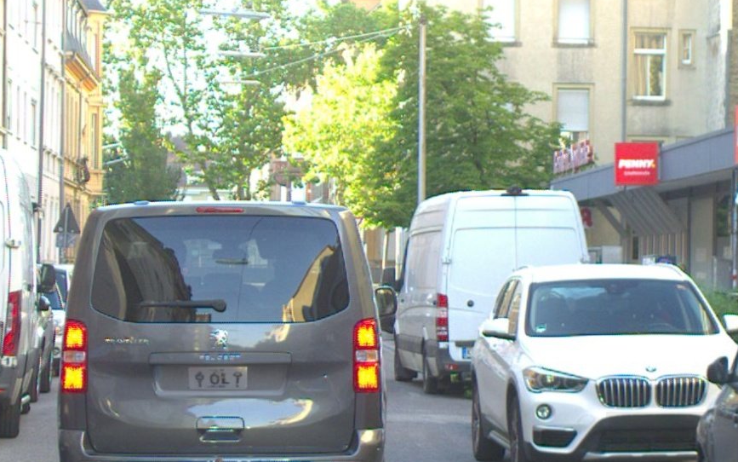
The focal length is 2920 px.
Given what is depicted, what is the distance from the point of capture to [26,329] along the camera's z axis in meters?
25.1

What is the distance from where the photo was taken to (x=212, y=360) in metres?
15.6

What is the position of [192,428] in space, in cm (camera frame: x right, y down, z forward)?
(-94, 105, 1557)

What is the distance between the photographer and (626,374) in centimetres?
2079

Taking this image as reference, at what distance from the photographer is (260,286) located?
51.6 feet

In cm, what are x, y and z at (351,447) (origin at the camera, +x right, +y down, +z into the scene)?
(-10, 115, 1557)

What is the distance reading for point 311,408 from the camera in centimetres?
1560

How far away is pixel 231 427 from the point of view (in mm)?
15565

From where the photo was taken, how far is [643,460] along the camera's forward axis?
68.0 feet

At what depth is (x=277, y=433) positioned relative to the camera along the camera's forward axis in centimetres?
1555

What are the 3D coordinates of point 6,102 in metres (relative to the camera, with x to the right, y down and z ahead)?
(-8.46, -2.97, 67.95)

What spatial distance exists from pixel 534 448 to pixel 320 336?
20.7ft

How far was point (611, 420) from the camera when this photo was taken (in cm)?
2075
